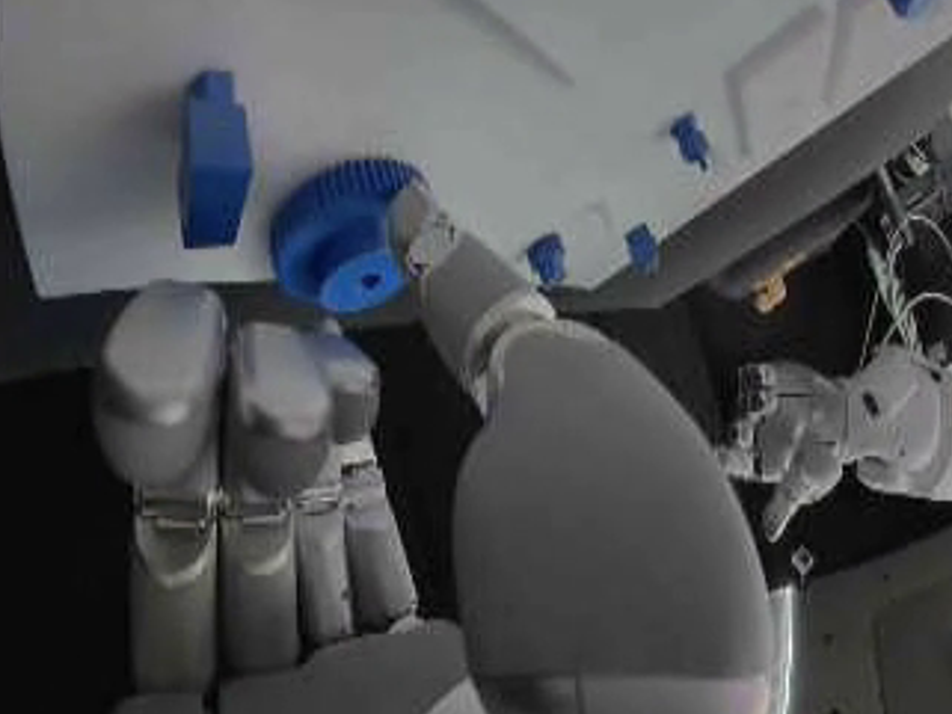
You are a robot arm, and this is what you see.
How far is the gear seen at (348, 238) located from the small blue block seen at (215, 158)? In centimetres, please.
6.1 centimetres.
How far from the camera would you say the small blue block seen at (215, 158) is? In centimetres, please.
6.3 centimetres.
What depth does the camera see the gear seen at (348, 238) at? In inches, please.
4.8 inches.
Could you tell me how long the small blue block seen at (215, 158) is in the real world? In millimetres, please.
31 millimetres.
